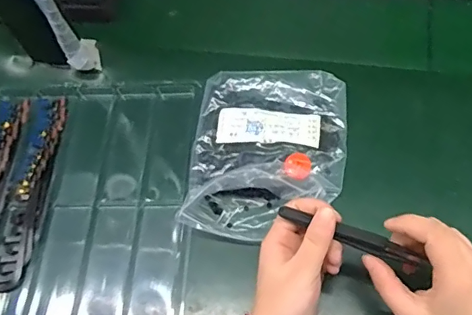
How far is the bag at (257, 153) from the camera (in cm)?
43.4
